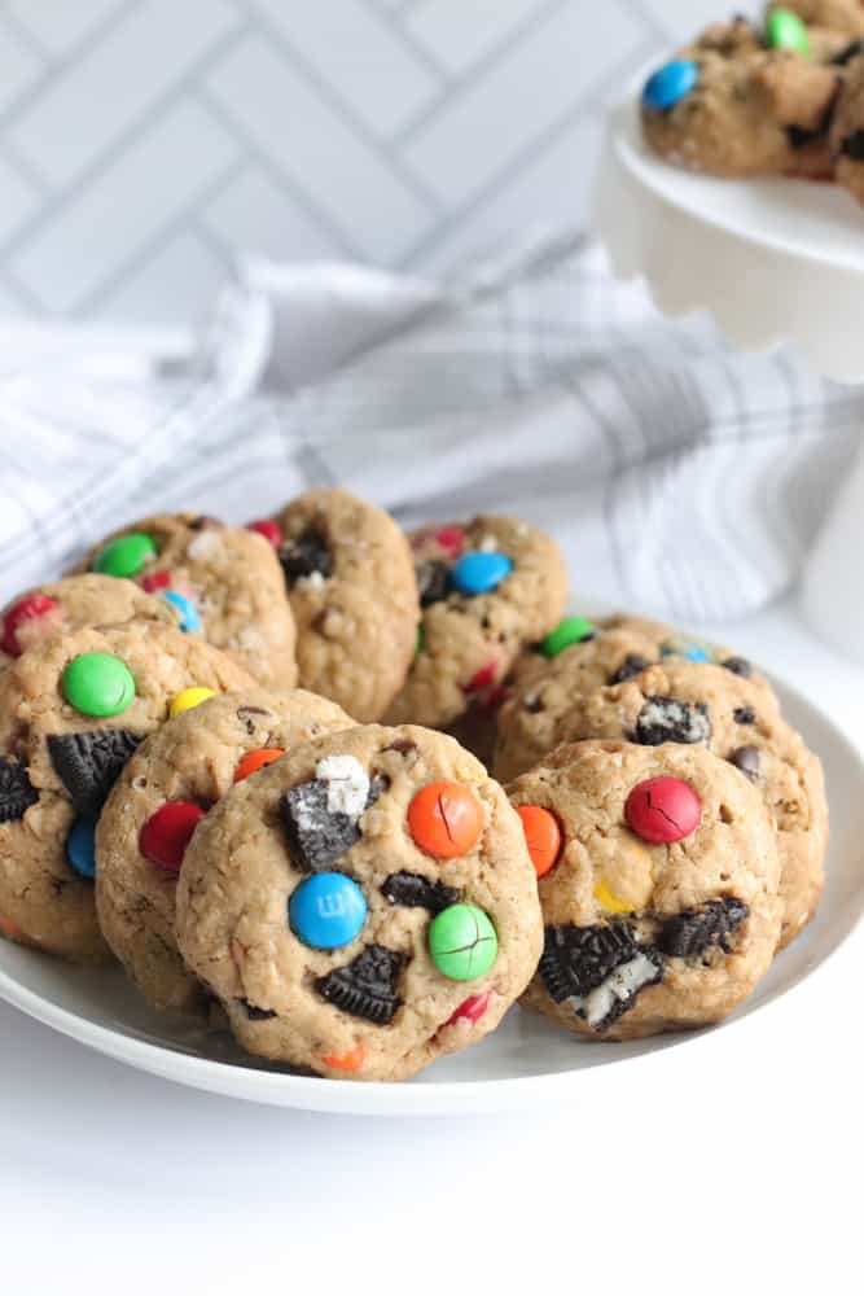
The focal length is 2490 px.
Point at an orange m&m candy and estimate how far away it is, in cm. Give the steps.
Pixel: (446, 819)
Opposite edges: (429, 783), (461, 854)
Size in the image = sqrt((461 - 429)^2 + (854 - 783)^2) = 78 px
Real size ≈ 1.3 cm
Distance = focal length * real size / size in the image = 2490 * 1.3 / 78 = 41.5 cm
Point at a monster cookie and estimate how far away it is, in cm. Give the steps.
Pixel: (362, 903)
Opposite edges: (188, 963), (525, 846)
Size in the image = sqrt((525 - 188)^2 + (963 - 846)^2) = 357 px
Real size ≈ 6.1 cm
Distance = focal length * real size / size in the image = 2490 * 6.1 / 357 = 42.5 cm
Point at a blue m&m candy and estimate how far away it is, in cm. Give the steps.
Pixel: (327, 911)
Opposite edges: (294, 935), (359, 888)
Size in the image = sqrt((359 - 294)^2 + (935 - 888)^2) = 80 px
Real size ≈ 1.3 cm
Distance = focal length * real size / size in the image = 2490 * 1.3 / 80 = 40.5 cm
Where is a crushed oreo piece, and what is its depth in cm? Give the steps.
Pixel: (319, 824)
Opposite edges: (294, 862), (372, 779)
Size in the image = sqrt((372 - 294)^2 + (862 - 779)^2) = 114 px
Real size ≈ 1.9 cm
Distance = focal length * real size / size in the image = 2490 * 1.9 / 114 = 41.5 cm
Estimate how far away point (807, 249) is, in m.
0.55
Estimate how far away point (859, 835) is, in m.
0.51
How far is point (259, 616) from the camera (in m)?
0.51
